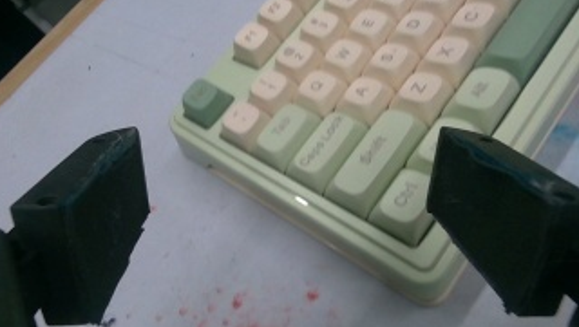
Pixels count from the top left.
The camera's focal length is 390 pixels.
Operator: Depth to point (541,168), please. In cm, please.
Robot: 8.2
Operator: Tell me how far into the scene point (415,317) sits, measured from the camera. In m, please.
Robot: 0.135
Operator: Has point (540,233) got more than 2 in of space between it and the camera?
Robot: Yes.
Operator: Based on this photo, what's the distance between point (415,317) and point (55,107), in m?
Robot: 0.295
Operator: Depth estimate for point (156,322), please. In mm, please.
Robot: 167
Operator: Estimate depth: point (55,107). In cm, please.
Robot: 29.8
